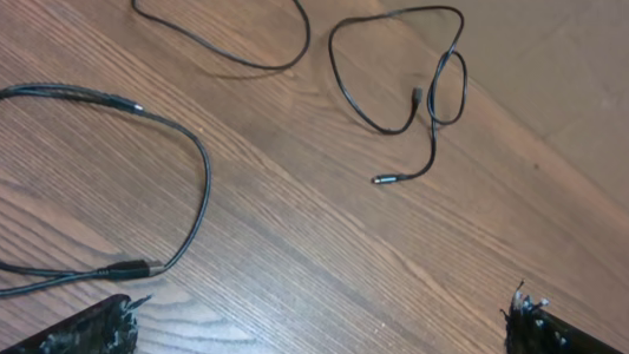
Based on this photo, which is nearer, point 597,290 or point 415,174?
point 415,174

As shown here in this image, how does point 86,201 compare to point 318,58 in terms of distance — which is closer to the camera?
point 86,201

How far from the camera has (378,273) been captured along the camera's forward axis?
411 millimetres

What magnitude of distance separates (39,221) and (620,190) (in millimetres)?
848

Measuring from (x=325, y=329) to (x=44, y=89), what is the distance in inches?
13.24

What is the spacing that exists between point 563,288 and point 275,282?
42.7 cm

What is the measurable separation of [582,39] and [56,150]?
2.168 feet

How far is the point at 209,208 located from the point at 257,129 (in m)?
0.11

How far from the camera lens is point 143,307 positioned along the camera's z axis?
1.015 feet

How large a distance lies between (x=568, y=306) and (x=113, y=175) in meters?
0.59

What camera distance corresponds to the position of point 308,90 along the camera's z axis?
0.48 metres

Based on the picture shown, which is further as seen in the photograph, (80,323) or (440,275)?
(440,275)

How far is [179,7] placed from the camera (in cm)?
45.1

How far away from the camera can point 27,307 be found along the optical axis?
28.0cm

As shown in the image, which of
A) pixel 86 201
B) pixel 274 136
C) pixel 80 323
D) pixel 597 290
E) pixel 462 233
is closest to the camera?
pixel 80 323

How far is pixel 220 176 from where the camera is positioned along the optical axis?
0.38m

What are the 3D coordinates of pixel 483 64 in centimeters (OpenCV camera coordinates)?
(27.9, -18.6, 62.5)

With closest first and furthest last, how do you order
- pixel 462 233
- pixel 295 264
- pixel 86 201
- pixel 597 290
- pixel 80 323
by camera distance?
pixel 80 323
pixel 86 201
pixel 295 264
pixel 462 233
pixel 597 290

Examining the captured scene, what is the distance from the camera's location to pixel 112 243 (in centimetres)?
31.9

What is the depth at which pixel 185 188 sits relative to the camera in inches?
14.34

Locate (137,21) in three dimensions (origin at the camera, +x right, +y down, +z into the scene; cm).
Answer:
(-18.9, -16.6, 41.9)

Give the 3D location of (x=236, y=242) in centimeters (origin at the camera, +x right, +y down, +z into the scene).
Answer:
(-7.3, 6.2, 36.2)

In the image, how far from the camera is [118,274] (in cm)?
30.8
